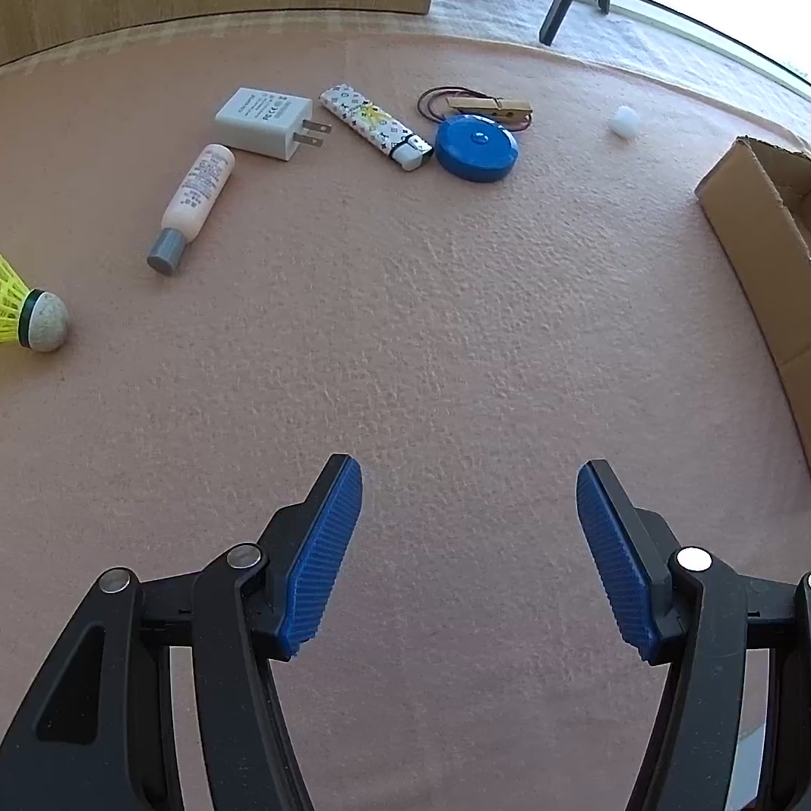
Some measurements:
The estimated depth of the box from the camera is 245 millimeters.
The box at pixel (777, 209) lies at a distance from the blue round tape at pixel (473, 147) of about 198 millimeters.
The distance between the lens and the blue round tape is 253 millimeters.
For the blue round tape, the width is 49 millimeters.
